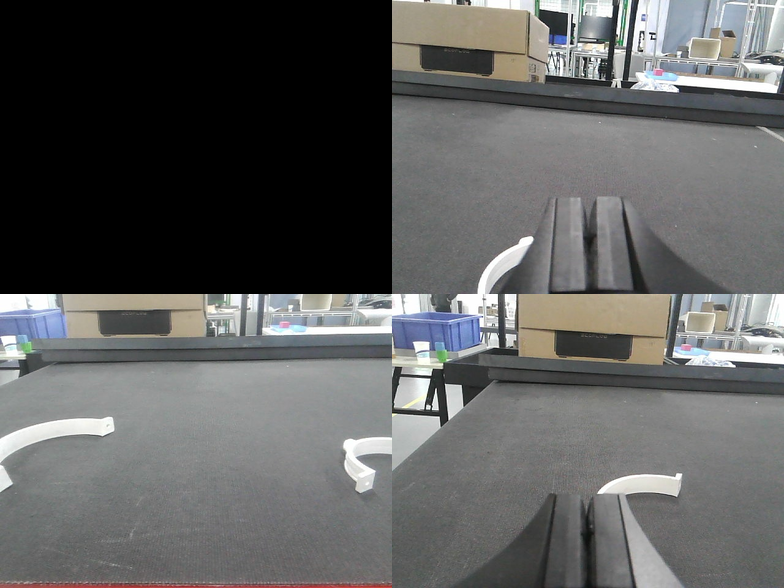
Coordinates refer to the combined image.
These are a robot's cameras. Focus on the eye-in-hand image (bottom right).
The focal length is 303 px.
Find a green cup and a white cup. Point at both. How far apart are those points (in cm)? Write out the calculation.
Green cup: at (441, 355), depth ≈ 130.4 cm
White cup: at (421, 348), depth ≈ 131.2 cm
Gap in the image plane ≈ 9.7 cm
Depth gap = 131.2 - 130.4 = 0.8 cm
Total distance = √(gap in the image plane² + depth gap²) = √(9.7² + 0.8²) = 9.7 cm
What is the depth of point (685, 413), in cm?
74.4
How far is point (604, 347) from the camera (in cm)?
94.2
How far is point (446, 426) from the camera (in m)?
0.589
